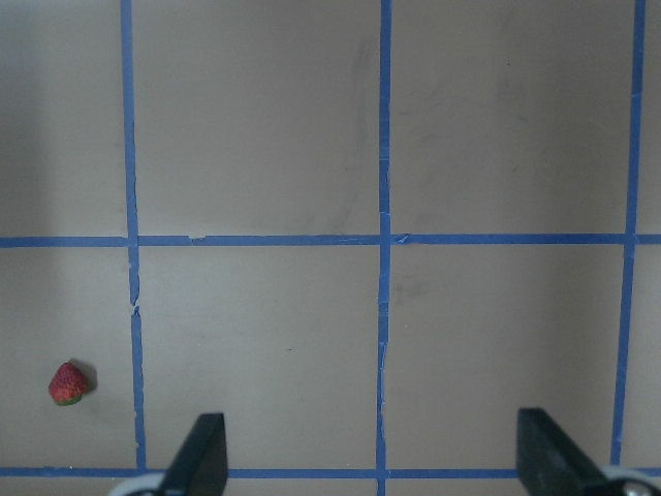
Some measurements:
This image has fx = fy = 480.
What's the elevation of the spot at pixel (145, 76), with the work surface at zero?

About 0.0 cm

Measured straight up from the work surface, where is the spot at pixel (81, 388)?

About 1.5 cm

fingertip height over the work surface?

About 30.5 cm

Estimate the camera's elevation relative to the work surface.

About 46.0 cm

